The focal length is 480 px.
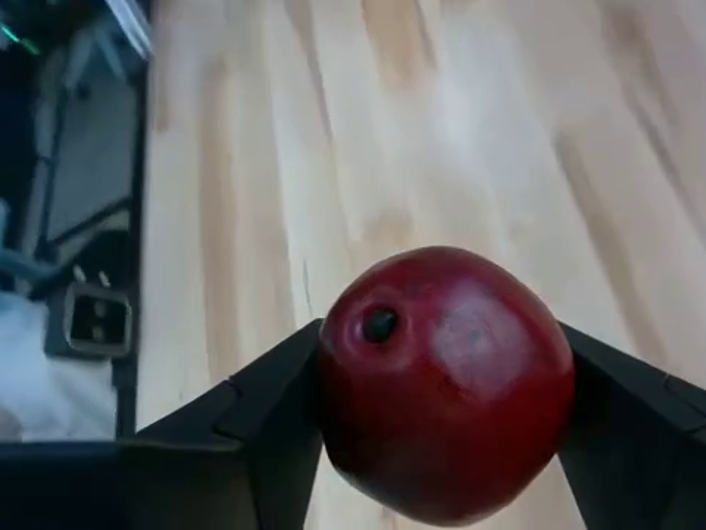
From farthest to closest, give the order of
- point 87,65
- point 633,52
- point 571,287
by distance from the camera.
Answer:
point 87,65 → point 633,52 → point 571,287

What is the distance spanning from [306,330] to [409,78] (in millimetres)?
264

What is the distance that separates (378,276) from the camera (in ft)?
0.277

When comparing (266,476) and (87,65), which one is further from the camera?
(87,65)

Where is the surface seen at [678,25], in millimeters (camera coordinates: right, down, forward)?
(171, -126, 234)

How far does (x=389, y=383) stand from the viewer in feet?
0.248

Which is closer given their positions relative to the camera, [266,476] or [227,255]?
[266,476]

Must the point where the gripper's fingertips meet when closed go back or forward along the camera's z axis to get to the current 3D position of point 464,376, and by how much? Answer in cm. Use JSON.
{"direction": "back", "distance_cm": 3.6}

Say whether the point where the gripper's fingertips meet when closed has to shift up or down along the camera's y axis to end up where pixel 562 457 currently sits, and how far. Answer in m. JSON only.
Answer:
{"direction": "down", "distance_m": 0.019}

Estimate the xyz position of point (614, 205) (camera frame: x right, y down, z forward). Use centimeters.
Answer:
(12.8, -2.9, 22.3)

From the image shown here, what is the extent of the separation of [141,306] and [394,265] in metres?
0.342

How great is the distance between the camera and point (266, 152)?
14.44 inches

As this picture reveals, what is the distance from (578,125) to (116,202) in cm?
38.3

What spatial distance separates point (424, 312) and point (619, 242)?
0.182 meters

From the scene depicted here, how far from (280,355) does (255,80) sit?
1.205ft

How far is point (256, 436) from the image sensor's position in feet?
0.205

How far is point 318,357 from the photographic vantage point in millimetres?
88

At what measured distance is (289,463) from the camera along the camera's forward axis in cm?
7.6

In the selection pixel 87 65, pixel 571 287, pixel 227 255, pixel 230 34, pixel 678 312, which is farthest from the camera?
pixel 87 65

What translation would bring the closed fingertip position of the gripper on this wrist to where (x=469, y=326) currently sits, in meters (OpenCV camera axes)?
(-0.002, -0.008, -0.033)

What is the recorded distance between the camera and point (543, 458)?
7.7 centimetres

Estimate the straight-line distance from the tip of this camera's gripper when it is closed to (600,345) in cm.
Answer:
3.5

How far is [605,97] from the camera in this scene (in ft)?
0.797

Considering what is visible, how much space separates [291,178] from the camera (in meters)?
0.343

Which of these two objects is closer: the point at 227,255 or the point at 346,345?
the point at 346,345

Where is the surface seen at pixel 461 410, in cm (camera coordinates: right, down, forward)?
(1.7, 2.2, 7.2)

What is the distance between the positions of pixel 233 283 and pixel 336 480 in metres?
0.151
